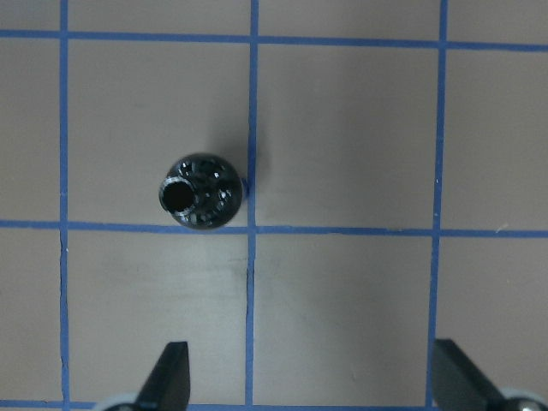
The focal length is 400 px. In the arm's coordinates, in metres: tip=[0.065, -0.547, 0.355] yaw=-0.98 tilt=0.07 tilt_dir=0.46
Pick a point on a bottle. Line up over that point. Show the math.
Bottle: at (202, 186)
Going straight down, the gripper lands at: (284, 239)
Error right in the picture ≈ -0.074 m
Error up in the picture ≈ 0.069 m
Picture right, in the arm's axes = (cos(yaw), sin(yaw)) = (cos(-0.98), sin(-0.98)) = (0.557, -0.830)
Picture up, in the arm's axes = (-sin(yaw), cos(yaw)) = (0.830, 0.557)
Move = error right × picture right + error up × picture up = -0.074 × (0.557, -0.830) + 0.069 × (0.830, 0.557) = (0.016, 0.100) m
New position = tip + move = (0.065, -0.547) + (0.016, 0.100) = (0.081, -0.447) m
Length of the move = √(0.016² + 0.100²) = 0.101 m
Lined up before the move (within 0.02 m)? 0.101 ≥ 0.02, so no
